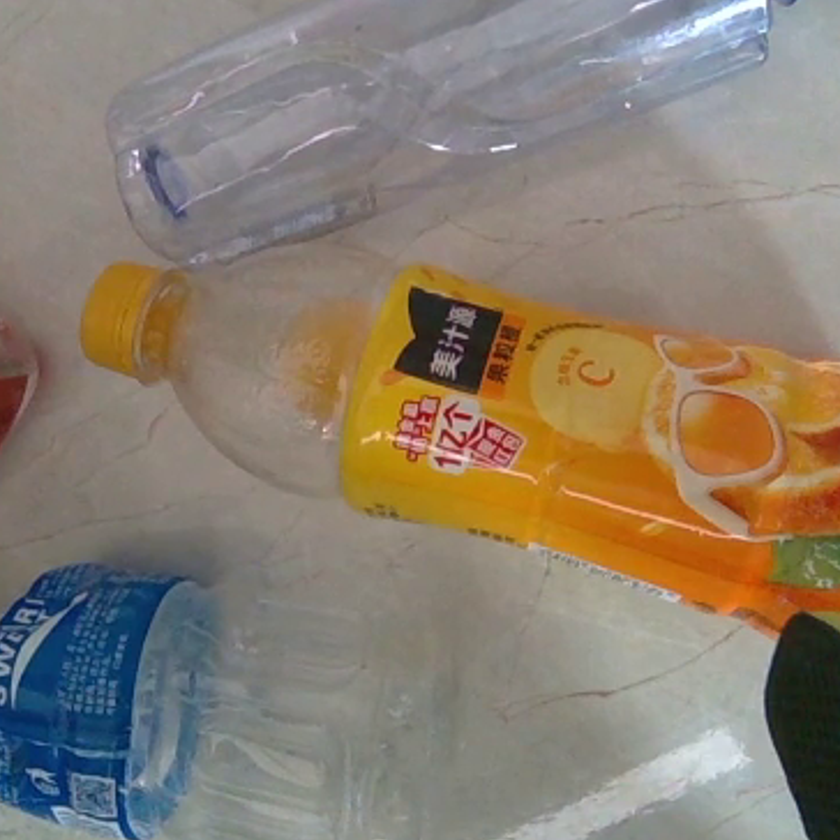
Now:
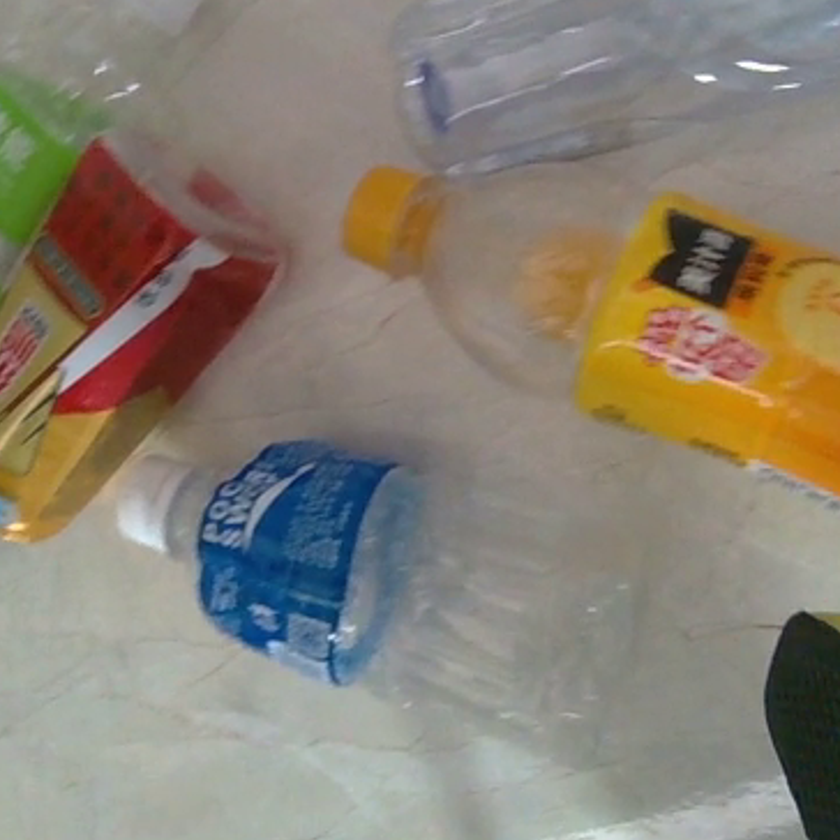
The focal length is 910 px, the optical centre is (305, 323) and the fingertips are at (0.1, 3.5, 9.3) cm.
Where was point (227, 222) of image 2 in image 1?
out of view
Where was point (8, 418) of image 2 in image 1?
out of view
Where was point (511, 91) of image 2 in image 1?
[238, 174]
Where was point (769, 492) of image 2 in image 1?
[557, 565]
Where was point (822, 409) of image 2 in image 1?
[587, 487]
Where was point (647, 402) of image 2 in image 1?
[416, 497]
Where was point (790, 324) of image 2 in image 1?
[544, 401]
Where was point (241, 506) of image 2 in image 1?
[4, 656]
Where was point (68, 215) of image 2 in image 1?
out of view
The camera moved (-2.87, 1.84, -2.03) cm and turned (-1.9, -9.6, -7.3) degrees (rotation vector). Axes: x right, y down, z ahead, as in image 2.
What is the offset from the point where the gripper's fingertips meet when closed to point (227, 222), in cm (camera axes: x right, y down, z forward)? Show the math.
In image 1: out of view, so can't triangulate
Estimated depth ≈ 29.2 cm
Right of the camera = (x - centre x) × depth / focal length = (227 - 305) × 29.2 / 910 = -2.5 cm
Down from the camera = (y - centre y) × depth / focal length = (222 - 323) × 29.2 / 910 = -3.2 cm
From the fingertips = (right, down, depth) - fingertips = (-2.5, -3.2, 29.2) - (0.1, 3.5, 9.3) = (-2.6, -6.7, 19.9) cm
Would closing now pinch that exact spot? no
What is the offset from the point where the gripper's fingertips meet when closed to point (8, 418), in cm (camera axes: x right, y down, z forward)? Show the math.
In image 1: out of view, so can't triangulate
Estimated depth ≈ 29.5 cm
Right of the camera = (x - centre x) × depth / focal length = (8 - 305) × 29.5 / 910 = -9.6 cm
Down from the camera = (y - centre y) × depth / focal length = (418 - 323) × 29.5 / 910 = 3.1 cm
From the fingertips = (right, down, depth) - fingertips = (-9.6, 3.1, 29.5) - (0.1, 3.5, 9.3) = (-9.7, -0.4, 20.2) cm
Would closing now pinch that exact spot? no
